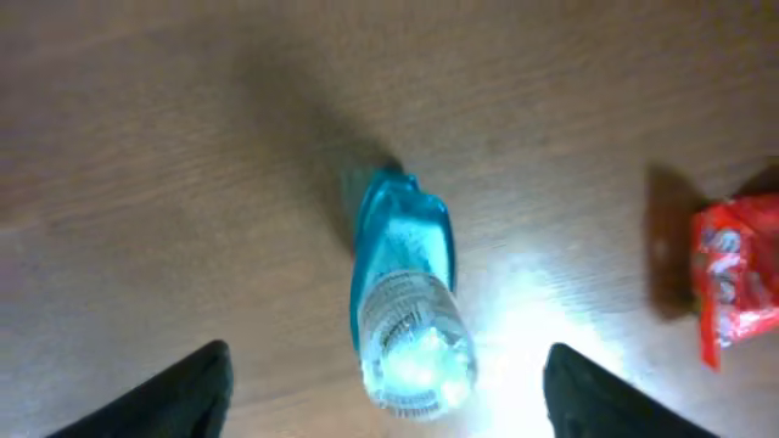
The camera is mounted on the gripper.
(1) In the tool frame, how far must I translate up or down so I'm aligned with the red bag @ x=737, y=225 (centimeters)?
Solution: Go 4 centimeters down.
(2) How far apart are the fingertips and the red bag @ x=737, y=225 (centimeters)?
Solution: Around 30 centimeters.
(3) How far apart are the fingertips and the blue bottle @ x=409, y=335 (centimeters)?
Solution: Around 1 centimeter.
